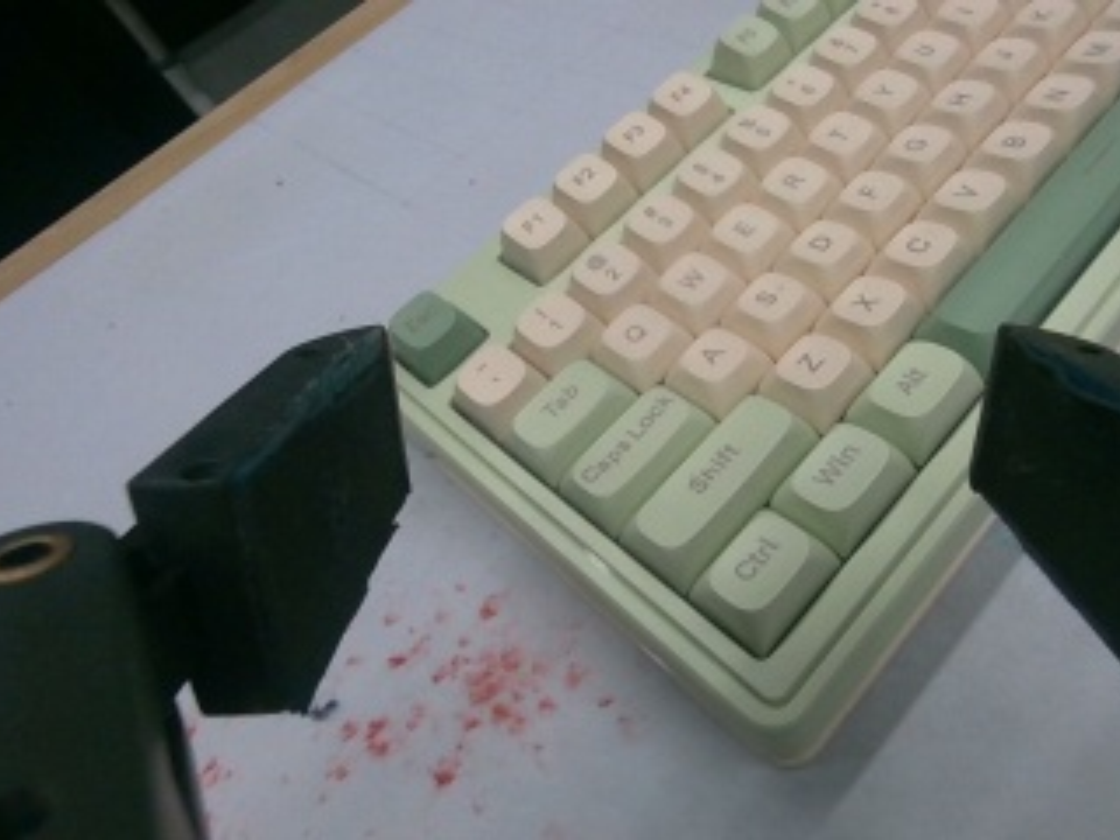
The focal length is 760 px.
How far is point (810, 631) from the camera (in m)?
0.131
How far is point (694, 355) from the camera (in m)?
0.163
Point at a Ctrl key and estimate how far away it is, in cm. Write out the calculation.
Location: (761, 575)
Endpoints: (725, 625), (804, 532)
Apparent size = √((804 - 725)² + (625 - 532)²) = 122 px
Physical size ≈ 2.1 cm
Distance from the camera = focal length × physical size / apparent size = 760 × 2.1 / 122 = 13.1 cm
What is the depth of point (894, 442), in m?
0.145
